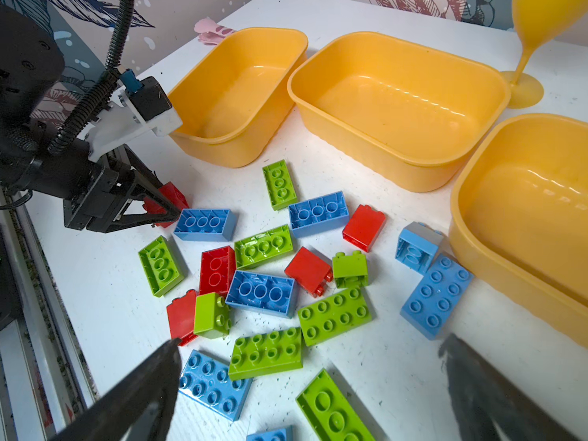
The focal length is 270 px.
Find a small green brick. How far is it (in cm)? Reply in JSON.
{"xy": [264, 354], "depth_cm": 23.1}
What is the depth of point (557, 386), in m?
0.20
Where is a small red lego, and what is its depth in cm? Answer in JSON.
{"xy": [219, 259], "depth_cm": 28.4}
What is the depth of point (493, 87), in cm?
29.7
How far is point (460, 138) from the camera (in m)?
0.33
